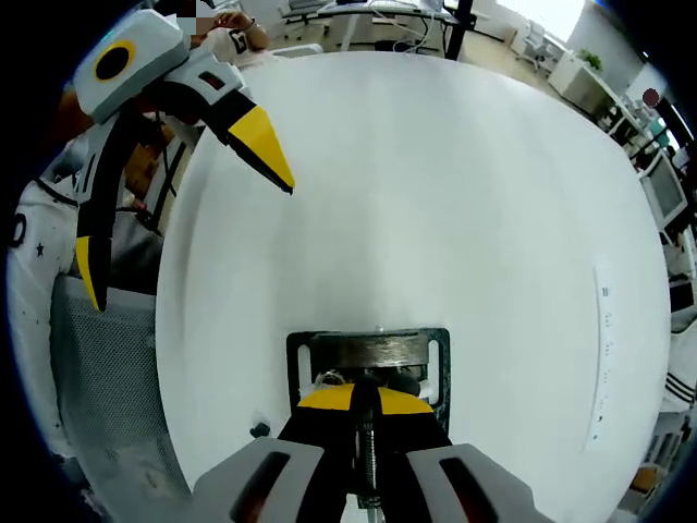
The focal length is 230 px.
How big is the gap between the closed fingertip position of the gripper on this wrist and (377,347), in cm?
2.7

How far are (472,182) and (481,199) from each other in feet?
0.077

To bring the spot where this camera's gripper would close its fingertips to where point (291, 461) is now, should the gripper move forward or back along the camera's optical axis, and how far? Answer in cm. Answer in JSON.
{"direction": "back", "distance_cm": 8.0}

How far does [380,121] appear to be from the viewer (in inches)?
9.49

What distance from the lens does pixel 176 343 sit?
0.618 ft

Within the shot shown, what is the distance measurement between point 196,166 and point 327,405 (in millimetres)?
336

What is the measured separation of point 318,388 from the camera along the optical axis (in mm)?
136

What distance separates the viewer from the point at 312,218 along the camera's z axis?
213 millimetres

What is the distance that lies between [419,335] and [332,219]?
0.131 m

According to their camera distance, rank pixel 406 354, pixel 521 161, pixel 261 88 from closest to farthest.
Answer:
pixel 406 354
pixel 521 161
pixel 261 88

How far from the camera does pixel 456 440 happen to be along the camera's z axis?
0.166 meters

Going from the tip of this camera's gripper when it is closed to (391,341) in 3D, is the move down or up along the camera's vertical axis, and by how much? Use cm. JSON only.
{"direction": "up", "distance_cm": 1.9}

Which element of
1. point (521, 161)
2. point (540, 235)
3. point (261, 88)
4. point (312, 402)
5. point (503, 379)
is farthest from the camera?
point (261, 88)

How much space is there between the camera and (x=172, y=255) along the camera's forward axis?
0.210m

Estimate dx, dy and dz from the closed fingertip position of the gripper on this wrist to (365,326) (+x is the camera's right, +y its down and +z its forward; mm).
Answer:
(1, -20, 66)

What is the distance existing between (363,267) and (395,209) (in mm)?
65

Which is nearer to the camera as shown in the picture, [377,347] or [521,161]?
[377,347]

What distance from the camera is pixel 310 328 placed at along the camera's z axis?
7.56 inches

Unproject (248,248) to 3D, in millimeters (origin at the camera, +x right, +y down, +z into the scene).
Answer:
(-109, -27, 208)

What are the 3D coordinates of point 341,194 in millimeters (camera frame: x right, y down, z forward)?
(-18, -81, 218)

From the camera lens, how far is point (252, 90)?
0.891ft

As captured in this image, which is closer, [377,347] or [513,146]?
[377,347]

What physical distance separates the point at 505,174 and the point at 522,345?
20.1 centimetres

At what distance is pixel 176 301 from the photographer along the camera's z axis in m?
0.198

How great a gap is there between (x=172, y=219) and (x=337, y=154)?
22.6cm

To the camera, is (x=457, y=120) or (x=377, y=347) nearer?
(x=377, y=347)

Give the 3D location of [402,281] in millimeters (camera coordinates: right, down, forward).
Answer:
(37, 5, 199)
